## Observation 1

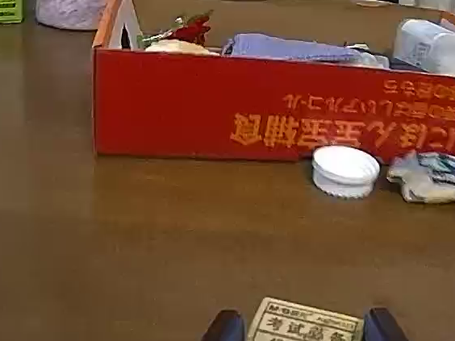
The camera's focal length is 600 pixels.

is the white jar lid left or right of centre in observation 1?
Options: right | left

right

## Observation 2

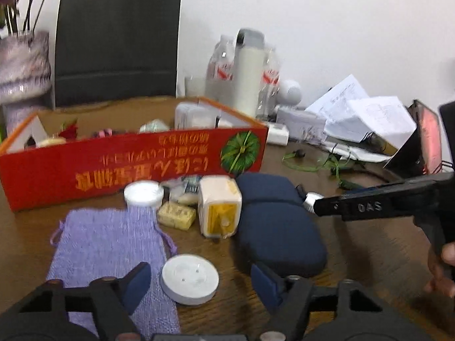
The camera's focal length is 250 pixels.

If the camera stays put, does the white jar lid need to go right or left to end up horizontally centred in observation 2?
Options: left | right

right

